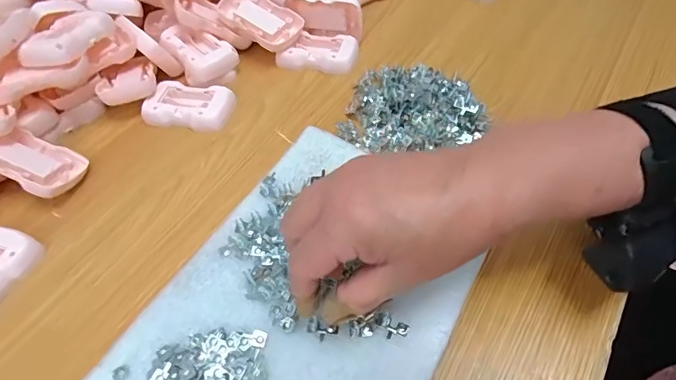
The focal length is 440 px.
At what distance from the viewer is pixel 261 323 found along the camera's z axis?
0.296m

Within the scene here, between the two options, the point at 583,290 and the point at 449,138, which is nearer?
the point at 583,290

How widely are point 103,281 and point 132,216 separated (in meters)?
0.059

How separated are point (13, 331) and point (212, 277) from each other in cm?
15.2

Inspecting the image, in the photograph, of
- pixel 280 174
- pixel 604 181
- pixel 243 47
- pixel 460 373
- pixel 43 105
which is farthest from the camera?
pixel 243 47

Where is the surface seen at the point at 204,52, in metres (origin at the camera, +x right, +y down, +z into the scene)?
(-0.146, -0.151, 0.482)

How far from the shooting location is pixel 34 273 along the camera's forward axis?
13.71 inches

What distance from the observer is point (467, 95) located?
0.415m

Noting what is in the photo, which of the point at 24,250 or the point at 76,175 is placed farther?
the point at 76,175

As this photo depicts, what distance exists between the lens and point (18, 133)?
0.389 meters

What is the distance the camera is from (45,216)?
0.375m

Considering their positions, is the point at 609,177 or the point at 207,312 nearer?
the point at 609,177

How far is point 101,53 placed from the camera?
43.7 cm

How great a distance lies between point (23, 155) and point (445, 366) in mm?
378

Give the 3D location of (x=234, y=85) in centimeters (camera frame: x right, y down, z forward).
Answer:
(-11.0, -11.2, 47.1)

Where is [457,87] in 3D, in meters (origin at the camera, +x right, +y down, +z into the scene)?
(0.114, -0.098, 0.419)

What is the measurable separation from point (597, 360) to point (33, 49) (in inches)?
19.80

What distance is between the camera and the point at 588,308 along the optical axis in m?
0.299

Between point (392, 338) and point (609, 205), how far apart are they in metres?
0.148

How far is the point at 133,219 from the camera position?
378 mm

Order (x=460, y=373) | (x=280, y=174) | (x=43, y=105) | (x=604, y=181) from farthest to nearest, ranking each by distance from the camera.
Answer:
(x=43, y=105), (x=280, y=174), (x=460, y=373), (x=604, y=181)

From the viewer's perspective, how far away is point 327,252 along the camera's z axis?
233mm

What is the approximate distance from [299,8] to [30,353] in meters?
0.403
